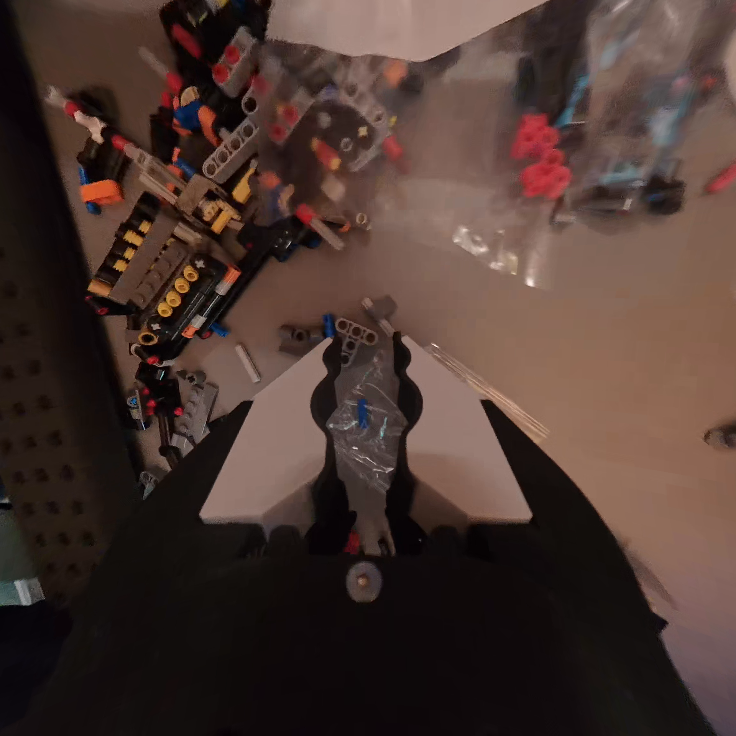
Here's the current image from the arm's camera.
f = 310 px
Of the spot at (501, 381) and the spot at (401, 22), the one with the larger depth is the spot at (501, 381).
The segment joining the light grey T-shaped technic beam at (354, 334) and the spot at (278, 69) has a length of four inches.
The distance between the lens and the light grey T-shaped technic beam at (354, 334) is six inches.
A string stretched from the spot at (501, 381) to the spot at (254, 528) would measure five inches.
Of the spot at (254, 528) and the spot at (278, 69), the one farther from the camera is the spot at (278, 69).
